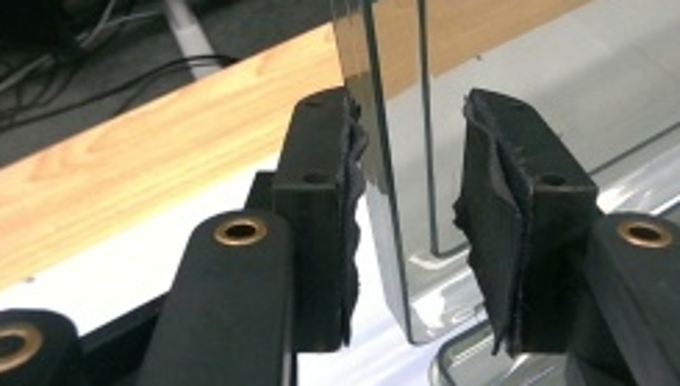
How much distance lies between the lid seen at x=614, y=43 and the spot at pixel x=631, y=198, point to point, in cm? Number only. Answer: 4.4
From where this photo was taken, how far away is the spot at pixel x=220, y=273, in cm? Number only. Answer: 6.9
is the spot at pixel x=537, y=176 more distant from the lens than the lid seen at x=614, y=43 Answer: no
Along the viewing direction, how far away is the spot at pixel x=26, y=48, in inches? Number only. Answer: 57.3
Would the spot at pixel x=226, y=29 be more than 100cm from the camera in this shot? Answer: yes
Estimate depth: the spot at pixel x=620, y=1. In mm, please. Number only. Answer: 126
